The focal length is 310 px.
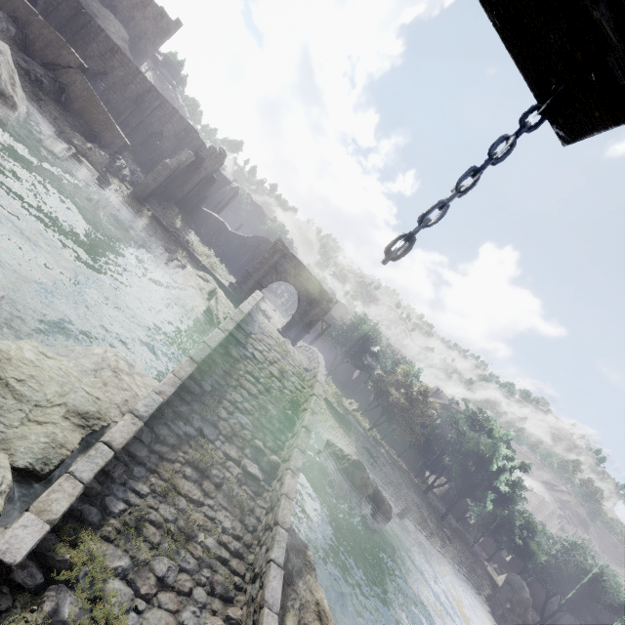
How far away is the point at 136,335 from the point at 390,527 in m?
22.0

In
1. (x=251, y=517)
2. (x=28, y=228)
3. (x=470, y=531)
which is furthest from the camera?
(x=470, y=531)

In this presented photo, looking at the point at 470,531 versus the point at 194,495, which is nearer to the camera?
the point at 194,495

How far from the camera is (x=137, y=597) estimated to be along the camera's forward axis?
441 cm

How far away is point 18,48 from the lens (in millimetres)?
23078

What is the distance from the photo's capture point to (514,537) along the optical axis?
116 ft

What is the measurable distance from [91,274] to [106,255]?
3504 mm

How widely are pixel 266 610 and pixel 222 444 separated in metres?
3.33

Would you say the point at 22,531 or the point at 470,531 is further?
the point at 470,531

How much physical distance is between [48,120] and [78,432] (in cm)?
2581

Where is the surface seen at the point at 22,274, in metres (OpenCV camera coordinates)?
(-8.74, -1.13, 9.43)

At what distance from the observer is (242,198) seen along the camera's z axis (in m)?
67.5

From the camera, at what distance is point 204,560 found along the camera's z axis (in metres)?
5.55

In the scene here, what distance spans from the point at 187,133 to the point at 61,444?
124 ft

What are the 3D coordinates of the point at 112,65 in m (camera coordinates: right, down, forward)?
(-20.75, -25.62, 32.47)

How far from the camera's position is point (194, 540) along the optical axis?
18.6 feet

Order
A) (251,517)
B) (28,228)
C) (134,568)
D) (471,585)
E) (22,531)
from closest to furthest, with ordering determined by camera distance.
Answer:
(22,531), (134,568), (251,517), (28,228), (471,585)

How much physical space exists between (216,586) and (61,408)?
4.15 m

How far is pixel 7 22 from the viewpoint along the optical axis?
22.9m

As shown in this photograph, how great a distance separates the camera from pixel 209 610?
5.05 metres

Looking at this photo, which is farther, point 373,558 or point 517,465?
point 517,465

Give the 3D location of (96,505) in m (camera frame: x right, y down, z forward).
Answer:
(-3.37, 3.00, 4.86)

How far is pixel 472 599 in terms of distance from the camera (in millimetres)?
26859
